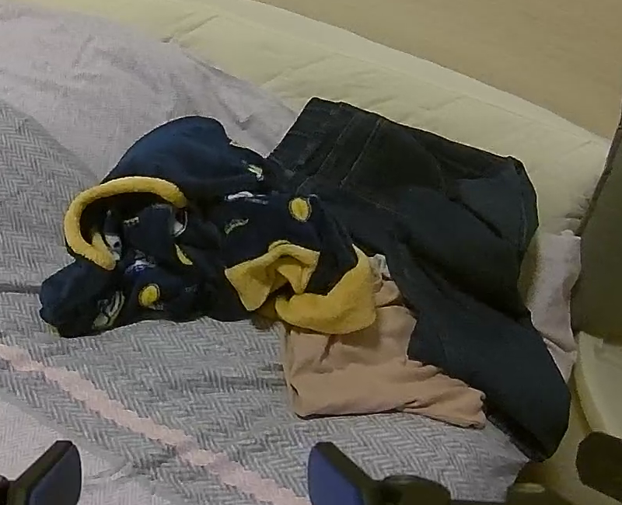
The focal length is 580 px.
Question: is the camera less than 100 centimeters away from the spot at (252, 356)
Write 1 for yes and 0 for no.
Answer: 1

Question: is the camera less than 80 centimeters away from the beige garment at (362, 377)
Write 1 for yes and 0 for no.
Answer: 1

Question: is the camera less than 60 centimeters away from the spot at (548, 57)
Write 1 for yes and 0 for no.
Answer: 0

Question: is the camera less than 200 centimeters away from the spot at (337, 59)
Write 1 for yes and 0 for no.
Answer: 1

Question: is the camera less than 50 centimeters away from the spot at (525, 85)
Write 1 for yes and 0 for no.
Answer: 0

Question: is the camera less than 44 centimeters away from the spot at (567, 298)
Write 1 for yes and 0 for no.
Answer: 0

